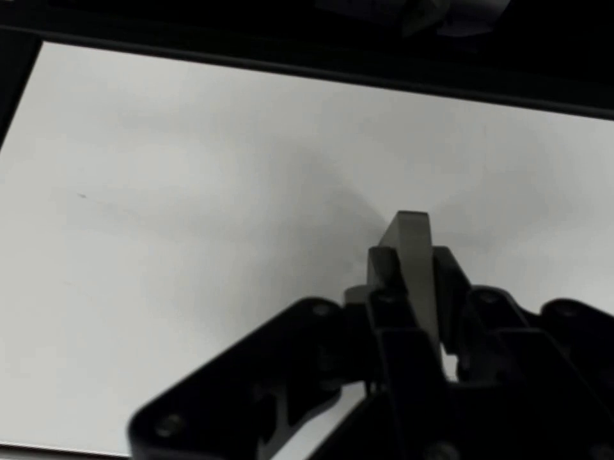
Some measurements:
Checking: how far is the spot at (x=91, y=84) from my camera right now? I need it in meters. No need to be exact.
Around 0.26 meters.

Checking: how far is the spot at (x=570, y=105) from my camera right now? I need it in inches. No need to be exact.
Around 10 inches.

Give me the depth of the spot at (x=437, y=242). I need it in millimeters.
Around 228 millimeters.

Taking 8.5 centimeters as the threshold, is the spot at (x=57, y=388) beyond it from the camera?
Yes.

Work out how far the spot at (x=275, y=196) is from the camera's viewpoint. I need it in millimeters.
Around 235 millimeters.

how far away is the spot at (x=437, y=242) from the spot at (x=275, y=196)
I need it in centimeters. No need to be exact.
Around 8 centimeters.

